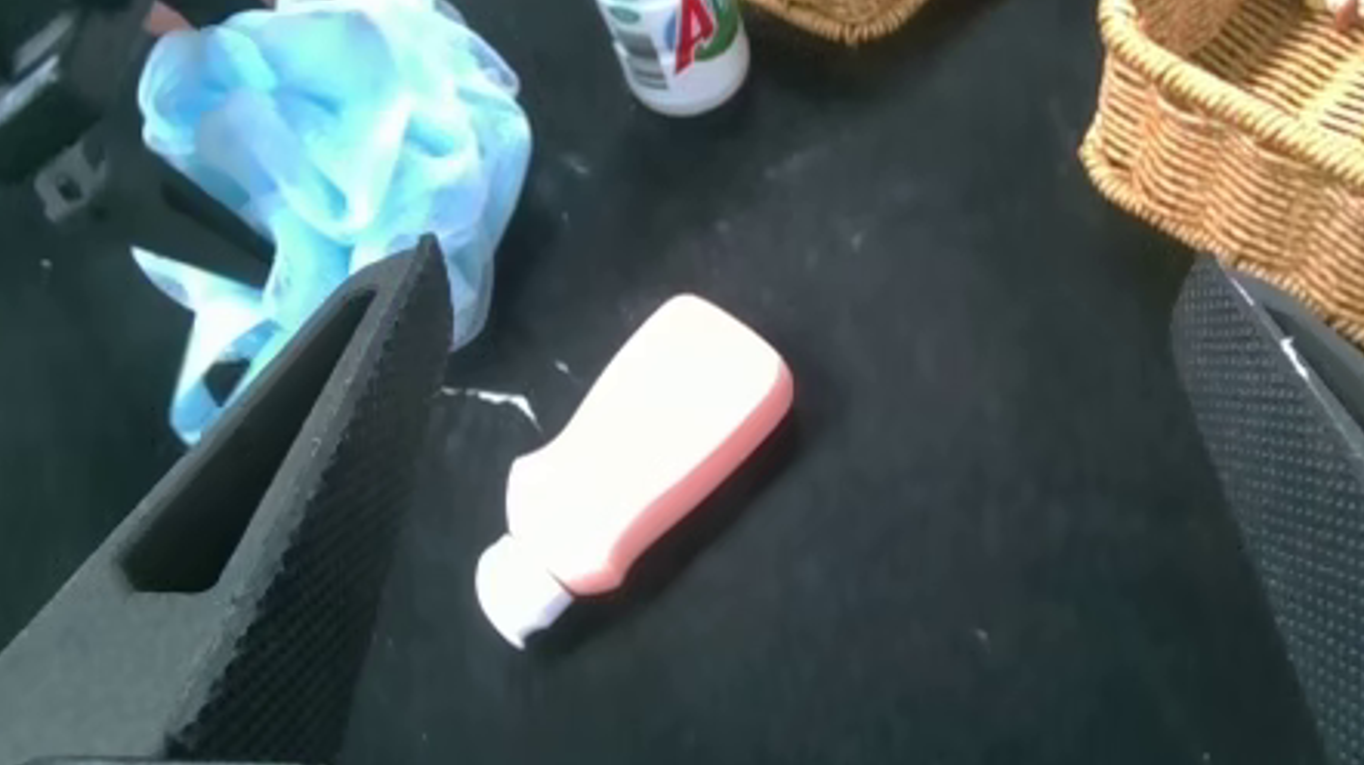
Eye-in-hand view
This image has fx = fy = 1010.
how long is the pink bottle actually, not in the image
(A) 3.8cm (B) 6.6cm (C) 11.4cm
C
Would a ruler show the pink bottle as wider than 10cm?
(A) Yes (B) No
B
